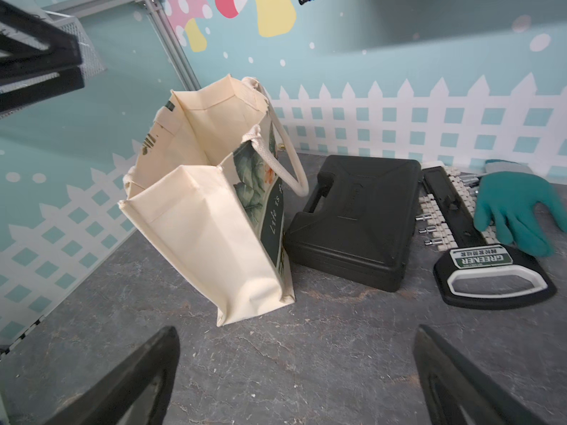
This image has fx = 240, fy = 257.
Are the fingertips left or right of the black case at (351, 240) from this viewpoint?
left

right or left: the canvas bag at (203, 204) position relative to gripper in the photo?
left

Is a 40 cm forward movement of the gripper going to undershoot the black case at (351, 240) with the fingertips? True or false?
False.

